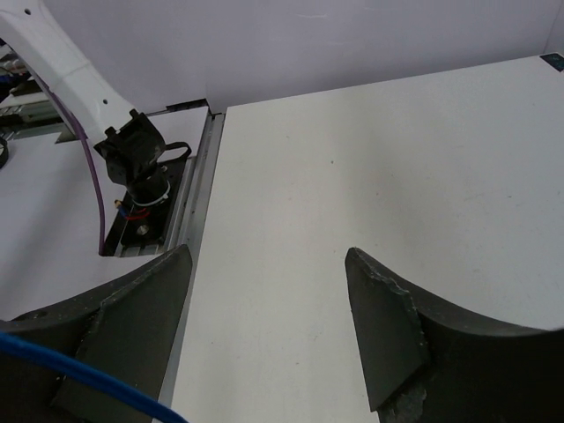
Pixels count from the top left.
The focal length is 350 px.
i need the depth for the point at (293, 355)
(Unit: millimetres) about 370 mm
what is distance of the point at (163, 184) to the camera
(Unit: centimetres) about 56.6 cm
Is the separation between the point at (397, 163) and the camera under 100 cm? yes
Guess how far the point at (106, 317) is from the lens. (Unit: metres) about 0.078 m
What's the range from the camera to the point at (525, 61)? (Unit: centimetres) about 70.1 cm
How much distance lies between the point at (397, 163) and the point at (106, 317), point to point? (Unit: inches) about 21.1 in
